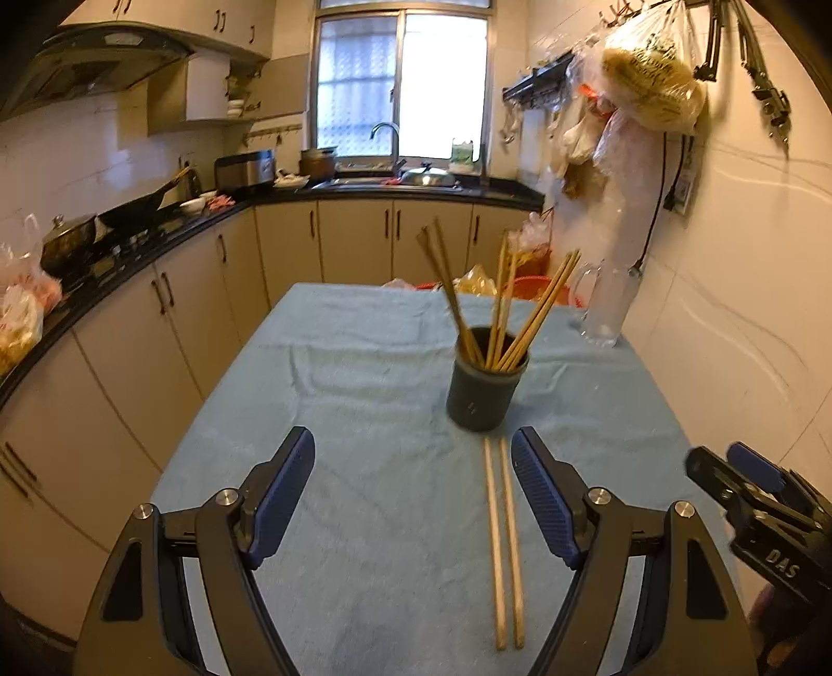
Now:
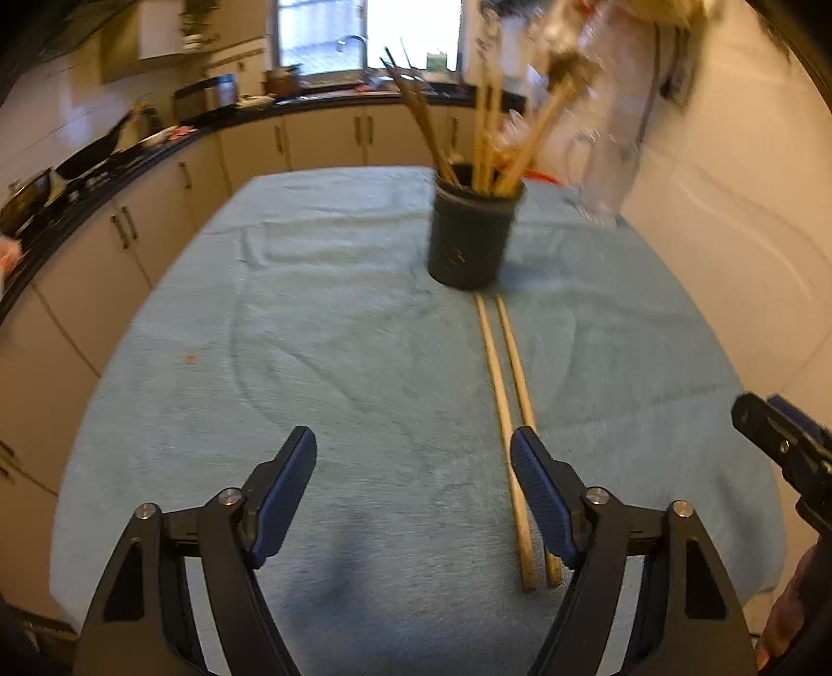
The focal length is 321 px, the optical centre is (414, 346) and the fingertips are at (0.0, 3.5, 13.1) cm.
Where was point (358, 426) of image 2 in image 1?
[389, 538]
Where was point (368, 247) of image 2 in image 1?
[399, 386]
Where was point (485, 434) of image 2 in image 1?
[480, 547]
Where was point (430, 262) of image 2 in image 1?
[450, 407]
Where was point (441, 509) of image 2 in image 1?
[444, 596]
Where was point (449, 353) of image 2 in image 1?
[459, 487]
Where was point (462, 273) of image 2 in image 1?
[473, 420]
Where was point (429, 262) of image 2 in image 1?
[448, 406]
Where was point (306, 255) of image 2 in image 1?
[346, 387]
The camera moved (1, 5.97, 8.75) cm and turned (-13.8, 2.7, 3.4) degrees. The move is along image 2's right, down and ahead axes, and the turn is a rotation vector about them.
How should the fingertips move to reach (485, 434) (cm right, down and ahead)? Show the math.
Same point in image 1: (480, 547)
Lens distortion: too large to triangulate
Depth by eye ≈ 20.2 cm
Right of the camera ≈ 4.7 cm
Down from the camera ≈ 5.8 cm
Offset = (right, down, depth) - fingertips = (4.7, 5.8, 20.2) - (0.0, 3.5, 13.1) = (4.7, 2.3, 7.1) cm
Would the fingertips close on that exact spot? no
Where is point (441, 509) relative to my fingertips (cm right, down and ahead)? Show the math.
Same point in image 1: (444, 596)
Lens distortion: too large to triangulate
Depth by eye ≈ 16.9 cm
Right of the camera ≈ 1.6 cm
Down from the camera ≈ 9.5 cm
Offset = (right, down, depth) - fingertips = (1.6, 9.5, 16.9) - (0.0, 3.5, 13.1) = (1.6, 6.0, 3.8) cm
Would the fingertips close on that exact spot? no
